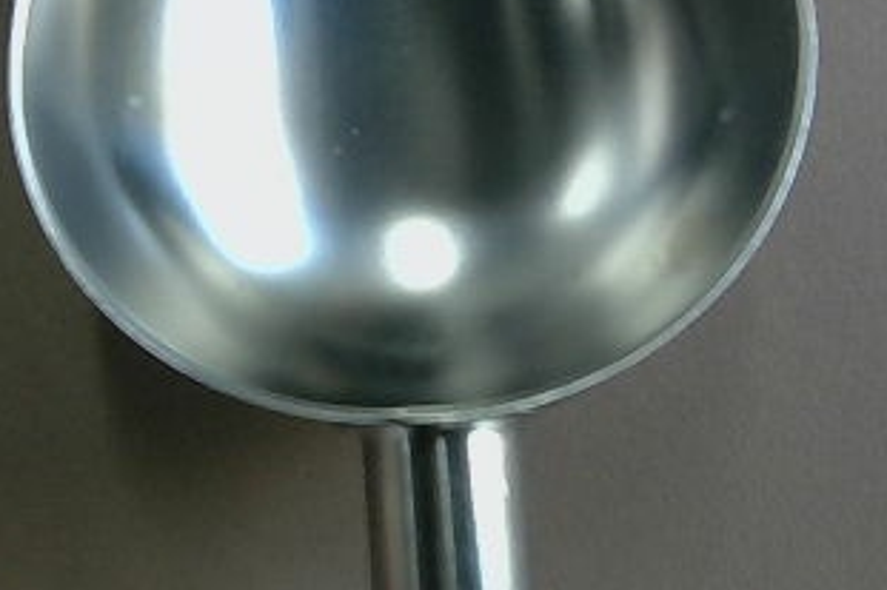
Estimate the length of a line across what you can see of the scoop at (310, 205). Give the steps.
Real size: about 8.7 cm
Opposite edges: (35, 205), (780, 205)
Apparent size = 780 - 35 = 745 px
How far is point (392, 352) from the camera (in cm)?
16.3
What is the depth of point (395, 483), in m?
0.158
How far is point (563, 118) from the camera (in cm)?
17.8
